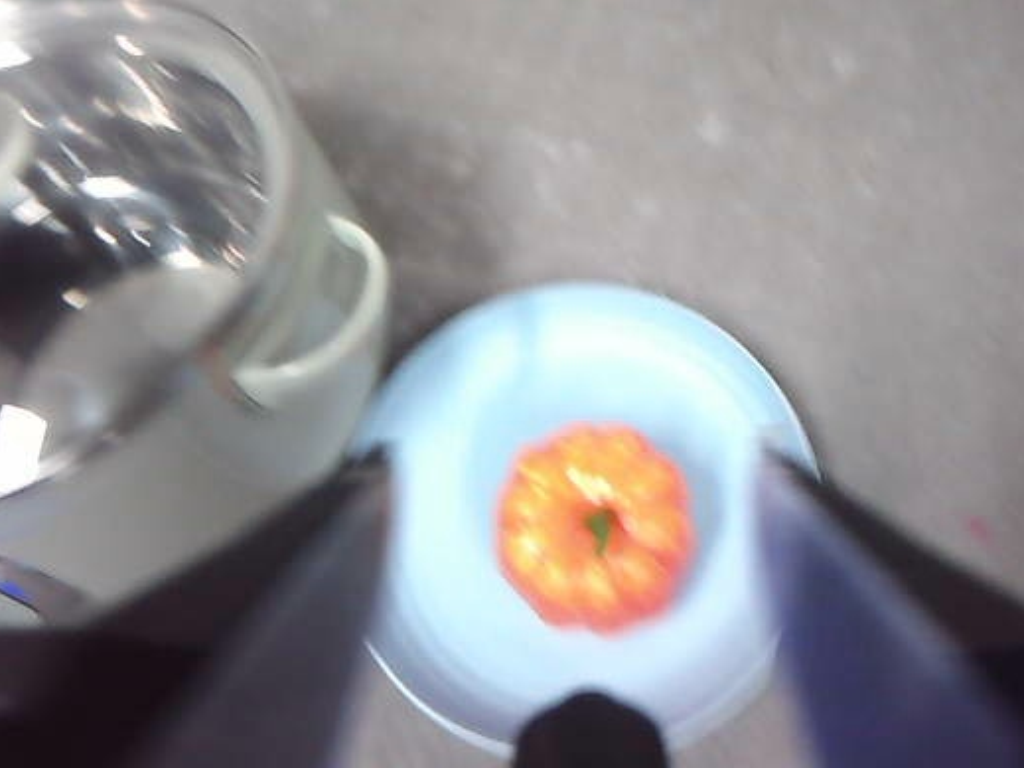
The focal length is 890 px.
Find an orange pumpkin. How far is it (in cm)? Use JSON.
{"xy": [592, 506], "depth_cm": 33.4}
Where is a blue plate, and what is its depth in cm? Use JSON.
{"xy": [535, 362], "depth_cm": 42.7}
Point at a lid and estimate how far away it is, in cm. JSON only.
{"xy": [111, 154], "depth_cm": 42.1}
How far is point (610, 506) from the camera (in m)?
0.334
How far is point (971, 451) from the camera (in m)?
0.389
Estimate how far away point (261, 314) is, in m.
0.309
